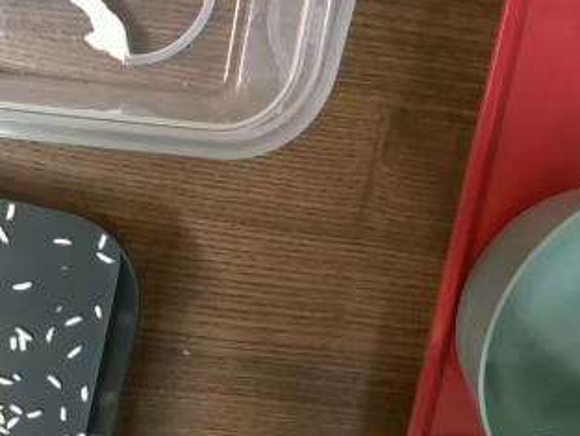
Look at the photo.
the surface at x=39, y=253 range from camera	20.4 centimeters.
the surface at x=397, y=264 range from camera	23.1 centimeters.
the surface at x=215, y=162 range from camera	21.2 centimeters.
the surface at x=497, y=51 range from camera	22.1 centimeters.
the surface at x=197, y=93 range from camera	20.6 centimeters.
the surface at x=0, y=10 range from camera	18.9 centimeters.
